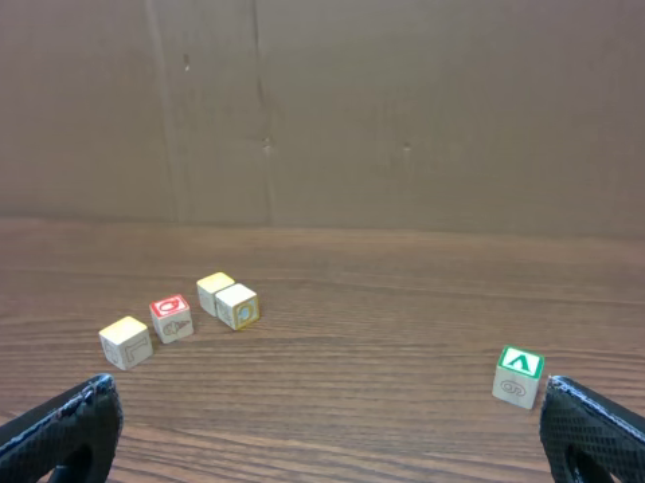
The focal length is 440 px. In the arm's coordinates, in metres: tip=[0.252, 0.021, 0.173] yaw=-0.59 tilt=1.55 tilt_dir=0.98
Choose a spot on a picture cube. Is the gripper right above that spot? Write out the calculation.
Picture cube: pixel (238, 306)
Where the gripper would land: below the image
Gap right in the image: about -0.091 m
Gap up in the image: about 0.276 m
Image right, in the arm's axes = (cos(yaw), sin(yaw)) = (cos(-0.59), sin(-0.59)) = (0.831, -0.556)
Image up, in the arm's axes = (-sin(yaw), cos(yaw)) = (0.556, 0.831)
Move = gap right * image right + gap up * image up = -0.091 * (0.831, -0.556) + 0.276 * (0.556, 0.831) = (0.078, 0.280) m
Goal = tip + move = (0.252, 0.021) + (0.078, 0.280) = (0.330, 0.301) m
Length of the move = sqrt(0.078^2 + 0.280^2) = 0.291 m
Lined up (within 0.02 m)? 0.291 >= 0.02, so no
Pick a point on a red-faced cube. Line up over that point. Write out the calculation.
Red-faced cube: pixel (168, 310)
Where the gripper would land: below the image
Gap right in the image: about -0.154 m
Gap up in the image: about 0.265 m
Image right, in the arm's axes = (cos(yaw), sin(yaw)) = (cos(-0.59), sin(-0.59)) = (0.831, -0.556)
Image up, in the arm's axes = (-sin(yaw), cos(yaw)) = (0.556, 0.831)
Move = gap right * image right + gap up * image up = -0.154 * (0.831, -0.556) + 0.265 * (0.556, 0.831) = (0.019, 0.306) m
Goal = tip + move = (0.252, 0.021) + (0.019, 0.306) = (0.271, 0.327) m
Length of the move = sqrt(0.019^2 + 0.306^2) = 0.307 m
Lined up to begin with (within 0.02 m)? 0.307 >= 0.02, so no
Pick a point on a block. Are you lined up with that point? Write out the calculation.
Block: pixel (515, 381)
Where the gripper would land: below the image
Gap right in the image: about 0.135 m
Gap up in the image: about 0.177 m
Image right, in the arm's axes = (cos(yaw), sin(yaw)) = (cos(-0.59), sin(-0.59)) = (0.831, -0.556)
Image up, in the arm's axes = (-sin(yaw), cos(yaw)) = (0.556, 0.831)
Move = gap right * image right + gap up * image up = 0.135 * (0.831, -0.556) + 0.177 * (0.556, 0.831) = (0.211, 0.072) m
Goal = tip + move = (0.252, 0.021) + (0.211, 0.072) = (0.463, 0.093) m
Length of the move = sqrt(0.211^2 + 0.072^2) = 0.223 m
Lined up (within 0.02 m)? 0.223 >= 0.02, so no
